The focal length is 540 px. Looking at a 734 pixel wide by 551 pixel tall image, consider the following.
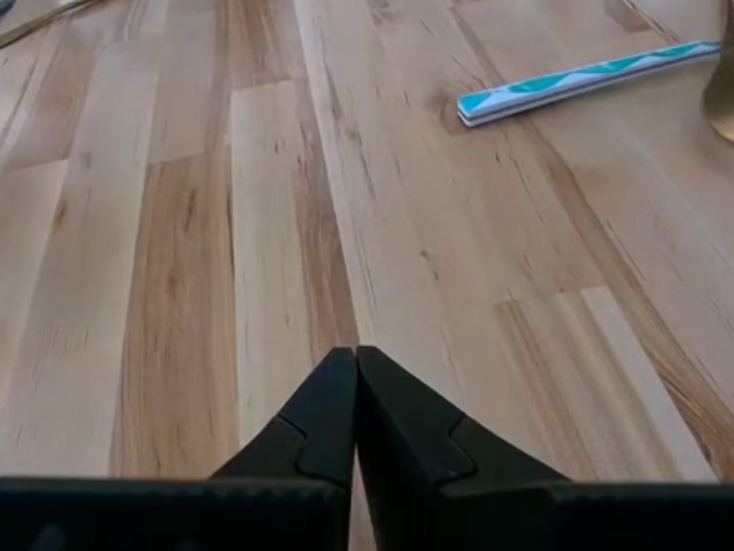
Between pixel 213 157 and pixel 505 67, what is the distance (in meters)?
0.148

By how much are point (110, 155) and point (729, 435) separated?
0.888ft

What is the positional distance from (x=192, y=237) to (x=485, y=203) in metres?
0.119

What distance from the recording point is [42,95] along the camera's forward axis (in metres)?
0.303

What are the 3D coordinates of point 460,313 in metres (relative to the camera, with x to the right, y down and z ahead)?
(0.031, 0.013, 0.186)

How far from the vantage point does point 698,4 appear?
28.9cm

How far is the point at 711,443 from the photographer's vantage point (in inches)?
6.09

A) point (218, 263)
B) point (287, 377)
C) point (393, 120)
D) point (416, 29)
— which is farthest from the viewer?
point (416, 29)

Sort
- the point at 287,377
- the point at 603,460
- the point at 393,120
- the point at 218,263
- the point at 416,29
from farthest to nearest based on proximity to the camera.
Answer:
the point at 416,29
the point at 393,120
the point at 218,263
the point at 287,377
the point at 603,460

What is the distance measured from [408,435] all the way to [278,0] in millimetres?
342

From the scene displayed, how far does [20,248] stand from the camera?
22.4 cm

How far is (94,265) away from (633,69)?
24.9 centimetres

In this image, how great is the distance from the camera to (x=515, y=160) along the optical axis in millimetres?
230

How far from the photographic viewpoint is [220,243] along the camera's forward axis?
216mm

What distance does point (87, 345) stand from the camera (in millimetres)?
190

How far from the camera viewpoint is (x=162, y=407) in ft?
0.566

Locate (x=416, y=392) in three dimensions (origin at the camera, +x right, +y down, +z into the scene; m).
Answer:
(0.007, 0.018, 0.084)

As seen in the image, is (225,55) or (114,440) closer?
(114,440)

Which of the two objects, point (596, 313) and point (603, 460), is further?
point (596, 313)

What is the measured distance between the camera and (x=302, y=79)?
0.934 ft

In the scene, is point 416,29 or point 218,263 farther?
point 416,29

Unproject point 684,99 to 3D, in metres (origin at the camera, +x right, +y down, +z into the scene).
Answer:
(0.134, -0.075, 0.244)

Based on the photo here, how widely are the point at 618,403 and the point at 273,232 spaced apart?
0.442ft
